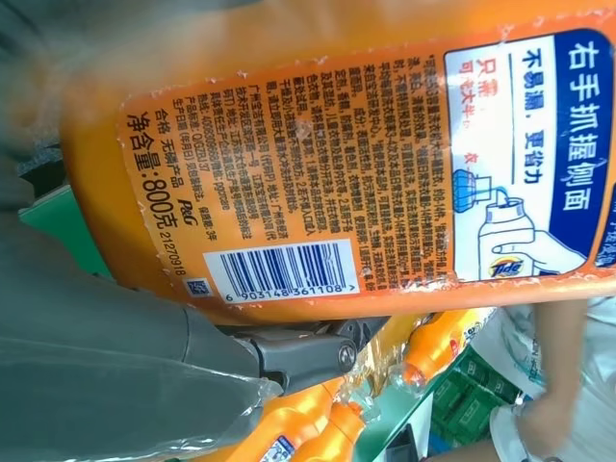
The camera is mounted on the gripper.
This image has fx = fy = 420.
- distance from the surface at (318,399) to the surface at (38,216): 28.9 cm.
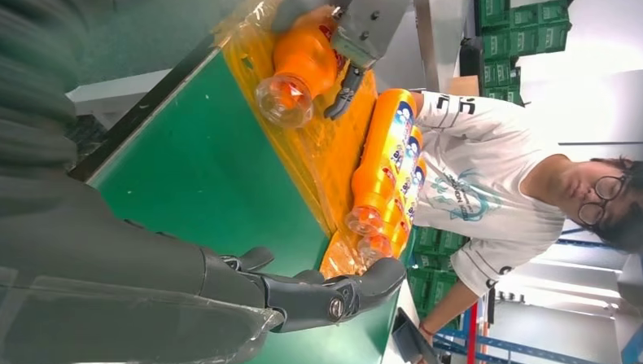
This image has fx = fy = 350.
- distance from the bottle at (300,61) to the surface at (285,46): 3.0 cm.
